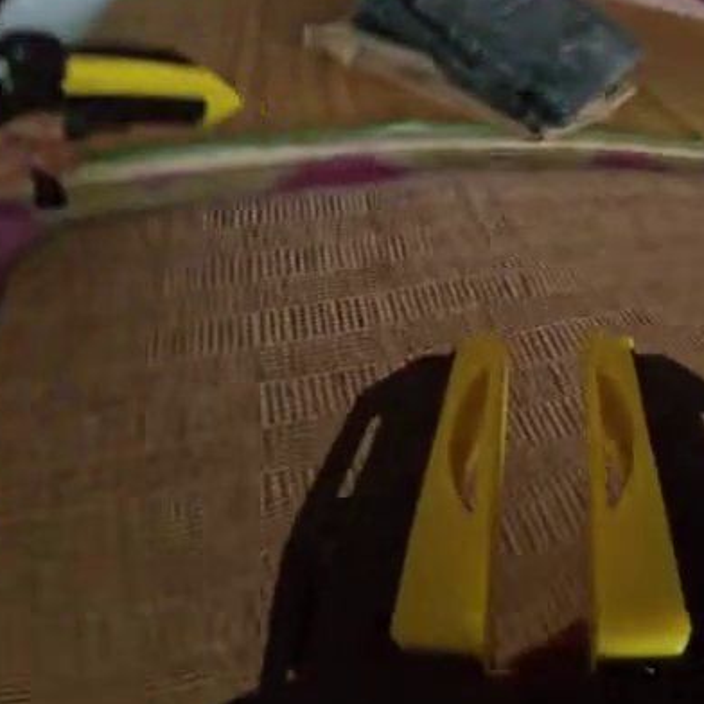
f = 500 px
lens-to-surface at (225, 679) distance ... 278 mm.
the surface at (376, 4) to the surface at (140, 561) depth separation ... 356 mm.
the surface at (408, 56) or the surface at (598, 273) nearer camera ... The surface at (598, 273).
camera-to-surface at (589, 316) distance ... 430 mm.
the surface at (589, 316)–the surface at (140, 561) distance ... 413 mm.
range the surface at (598, 273) to the surface at (408, 56) ... 443 mm.
